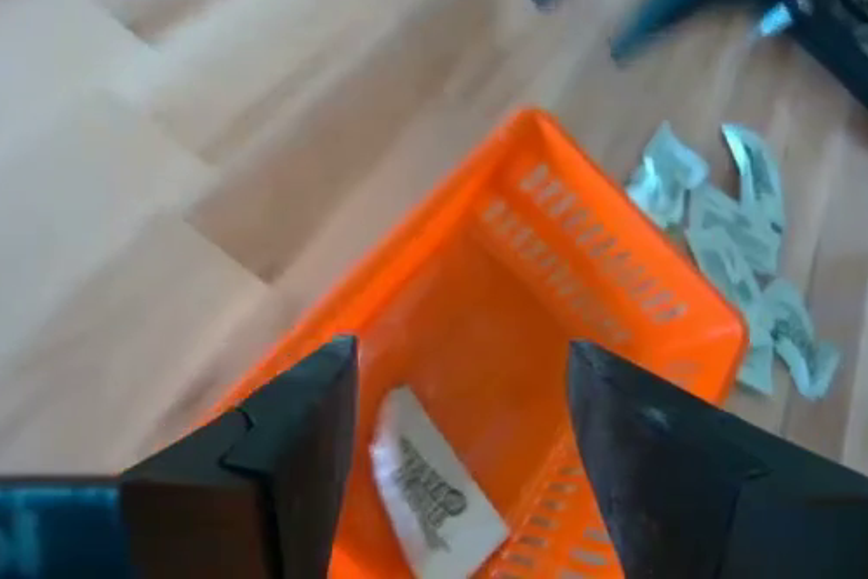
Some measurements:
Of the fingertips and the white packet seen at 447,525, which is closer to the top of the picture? The fingertips
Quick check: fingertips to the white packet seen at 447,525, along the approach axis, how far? 4.8cm
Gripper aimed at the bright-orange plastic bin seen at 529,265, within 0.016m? No
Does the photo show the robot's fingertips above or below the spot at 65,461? Above
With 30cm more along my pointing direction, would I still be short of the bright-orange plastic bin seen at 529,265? No
